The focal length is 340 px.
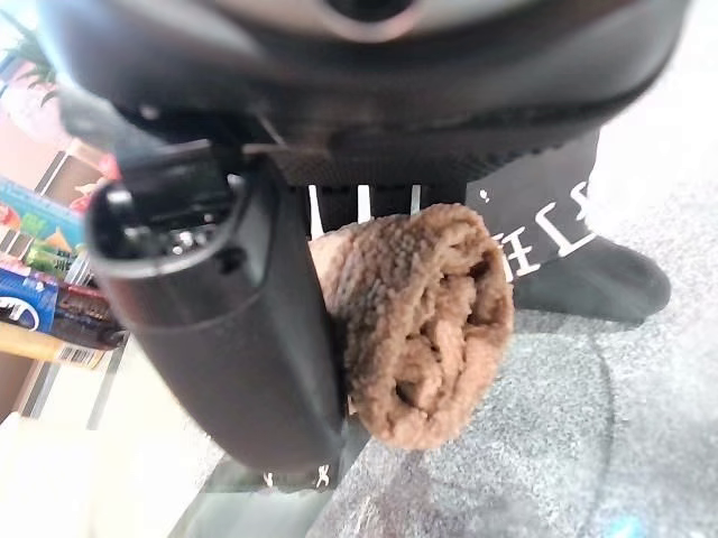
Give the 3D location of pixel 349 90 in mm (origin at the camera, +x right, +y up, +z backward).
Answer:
(-1, 26, -47)

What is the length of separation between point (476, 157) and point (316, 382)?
0.171ft

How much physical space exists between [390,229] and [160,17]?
57 mm

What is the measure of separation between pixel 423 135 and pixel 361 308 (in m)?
0.04

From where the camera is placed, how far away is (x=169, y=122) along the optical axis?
0.156 feet

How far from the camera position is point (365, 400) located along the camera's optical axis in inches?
2.92

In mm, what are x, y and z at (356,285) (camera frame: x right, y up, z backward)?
(0, -2, -83)

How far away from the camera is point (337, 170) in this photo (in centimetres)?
6.7

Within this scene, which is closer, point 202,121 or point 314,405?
point 202,121

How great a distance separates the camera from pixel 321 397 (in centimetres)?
7.0

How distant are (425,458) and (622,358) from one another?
0.28 m

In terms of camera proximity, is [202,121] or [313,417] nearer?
[202,121]

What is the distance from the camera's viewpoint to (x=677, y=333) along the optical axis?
0.36 meters

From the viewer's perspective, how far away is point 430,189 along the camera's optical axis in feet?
0.30

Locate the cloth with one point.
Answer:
(421,325)

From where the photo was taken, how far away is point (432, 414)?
0.08 metres

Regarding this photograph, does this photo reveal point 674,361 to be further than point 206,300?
Yes

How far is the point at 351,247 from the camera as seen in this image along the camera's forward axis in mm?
89
